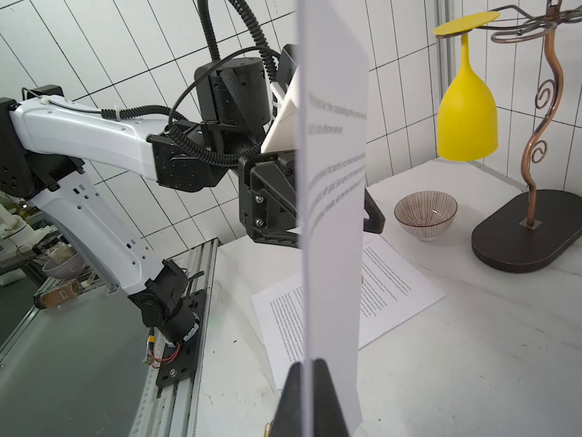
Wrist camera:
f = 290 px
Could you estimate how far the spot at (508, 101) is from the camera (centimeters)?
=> Measured from the camera, the spot at (508, 101) is 59.1 cm away.
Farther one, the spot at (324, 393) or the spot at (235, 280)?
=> Of the spot at (324, 393) and the spot at (235, 280), the camera is farther from the spot at (235, 280).
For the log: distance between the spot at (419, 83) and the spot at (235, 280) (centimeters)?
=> Straight-line distance, the spot at (419, 83) to the spot at (235, 280): 66.6 cm.
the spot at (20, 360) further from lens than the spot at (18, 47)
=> yes
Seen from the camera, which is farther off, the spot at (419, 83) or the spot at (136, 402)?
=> Of the spot at (419, 83) and the spot at (136, 402), the one farther from the camera is the spot at (419, 83).
